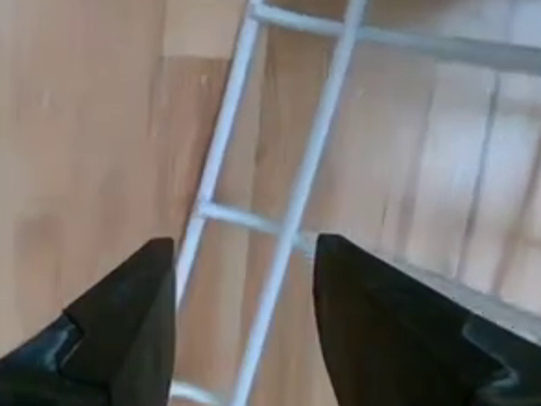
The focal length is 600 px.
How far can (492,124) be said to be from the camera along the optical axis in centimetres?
30.3

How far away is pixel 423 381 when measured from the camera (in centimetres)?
7.0

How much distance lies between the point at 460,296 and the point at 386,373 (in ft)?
0.845

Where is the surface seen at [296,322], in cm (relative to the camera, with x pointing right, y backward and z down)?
(1.0, -26.1, 5.0)

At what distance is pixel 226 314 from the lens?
0.237 meters

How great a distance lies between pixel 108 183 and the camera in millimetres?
193

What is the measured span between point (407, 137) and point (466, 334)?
20.6cm

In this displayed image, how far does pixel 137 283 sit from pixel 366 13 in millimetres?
187

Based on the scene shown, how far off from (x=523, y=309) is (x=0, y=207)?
11.73 inches

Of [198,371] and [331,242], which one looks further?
[198,371]

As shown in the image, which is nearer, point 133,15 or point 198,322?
point 133,15

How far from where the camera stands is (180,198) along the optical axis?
0.211 meters

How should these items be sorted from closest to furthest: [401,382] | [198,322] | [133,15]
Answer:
[401,382], [133,15], [198,322]

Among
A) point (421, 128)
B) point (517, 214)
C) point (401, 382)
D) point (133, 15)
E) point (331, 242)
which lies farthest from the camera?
point (517, 214)

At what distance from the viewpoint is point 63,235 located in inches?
7.40

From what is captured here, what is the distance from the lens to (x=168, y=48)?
193 mm

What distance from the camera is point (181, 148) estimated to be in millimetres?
206

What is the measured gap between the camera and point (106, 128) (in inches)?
7.36

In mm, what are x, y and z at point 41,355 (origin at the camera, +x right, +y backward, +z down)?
(-25, -63, 17)

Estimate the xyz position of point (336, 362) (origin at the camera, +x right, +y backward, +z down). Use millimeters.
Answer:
(10, -98, 25)

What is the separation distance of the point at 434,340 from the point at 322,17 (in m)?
0.177

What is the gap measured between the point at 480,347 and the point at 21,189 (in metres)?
0.147

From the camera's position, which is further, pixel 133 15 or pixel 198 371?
pixel 198 371
